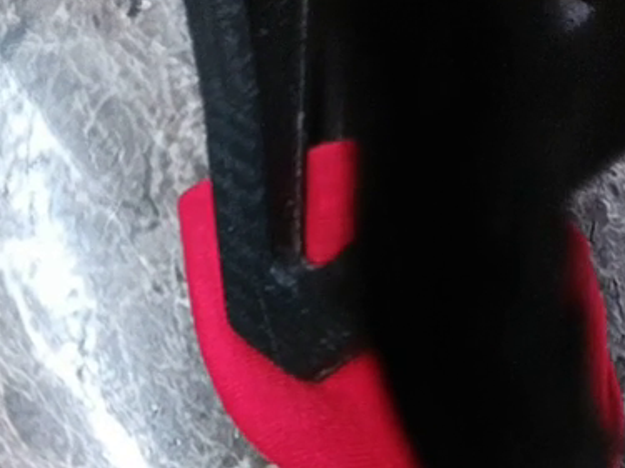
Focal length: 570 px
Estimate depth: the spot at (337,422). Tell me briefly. Relative to the camera, the spot at (337,422) sits at a depth of 0.072 m.
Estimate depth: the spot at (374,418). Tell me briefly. Relative to the camera, the spot at (374,418) sits at a depth of 0.072 m.
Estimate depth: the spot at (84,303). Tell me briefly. Relative to the camera, the spot at (84,303) sits at a depth of 0.094 m.
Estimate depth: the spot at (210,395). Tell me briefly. Relative to the camera, the spot at (210,395) sits at a depth of 0.093 m.
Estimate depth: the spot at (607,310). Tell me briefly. Relative to the camera, the spot at (607,310) sits at a depth of 0.100 m.
